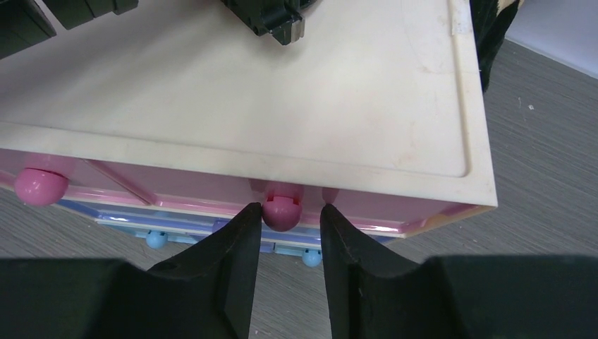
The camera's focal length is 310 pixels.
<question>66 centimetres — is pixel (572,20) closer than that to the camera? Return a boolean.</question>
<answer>true</answer>
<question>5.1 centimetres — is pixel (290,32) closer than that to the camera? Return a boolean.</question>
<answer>false</answer>
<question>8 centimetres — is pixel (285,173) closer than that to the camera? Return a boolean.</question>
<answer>false</answer>
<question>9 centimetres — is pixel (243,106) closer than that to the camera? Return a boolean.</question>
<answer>false</answer>
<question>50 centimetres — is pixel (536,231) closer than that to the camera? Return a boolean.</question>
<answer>true</answer>
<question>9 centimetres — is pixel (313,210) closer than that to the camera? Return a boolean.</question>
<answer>false</answer>
